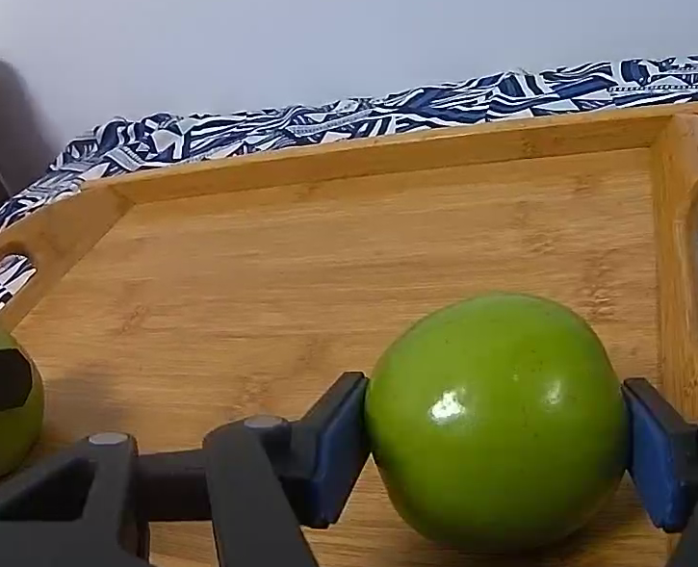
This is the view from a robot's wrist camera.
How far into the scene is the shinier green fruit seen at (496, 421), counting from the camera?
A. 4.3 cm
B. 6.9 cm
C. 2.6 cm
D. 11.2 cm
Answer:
D
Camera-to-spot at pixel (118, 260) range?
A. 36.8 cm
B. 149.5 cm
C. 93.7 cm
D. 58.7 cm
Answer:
A
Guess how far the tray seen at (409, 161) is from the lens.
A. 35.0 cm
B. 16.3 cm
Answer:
A
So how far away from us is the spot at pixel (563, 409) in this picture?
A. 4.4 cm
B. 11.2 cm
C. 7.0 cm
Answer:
B
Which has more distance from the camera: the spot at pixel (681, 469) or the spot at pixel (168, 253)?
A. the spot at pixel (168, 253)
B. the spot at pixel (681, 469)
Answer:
A
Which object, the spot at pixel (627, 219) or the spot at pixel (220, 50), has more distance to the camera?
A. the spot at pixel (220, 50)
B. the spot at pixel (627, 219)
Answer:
A
